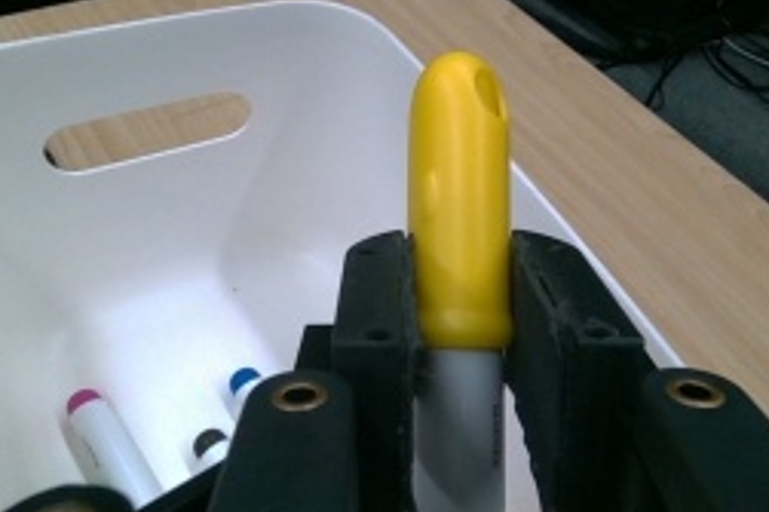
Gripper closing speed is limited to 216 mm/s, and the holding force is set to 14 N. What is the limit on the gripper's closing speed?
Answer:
216 mm/s
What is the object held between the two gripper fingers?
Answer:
A marker pen
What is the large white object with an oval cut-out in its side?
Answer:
A plastic bin
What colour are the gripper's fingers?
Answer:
The gripper's fingers are black.
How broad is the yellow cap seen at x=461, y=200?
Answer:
0.7 in
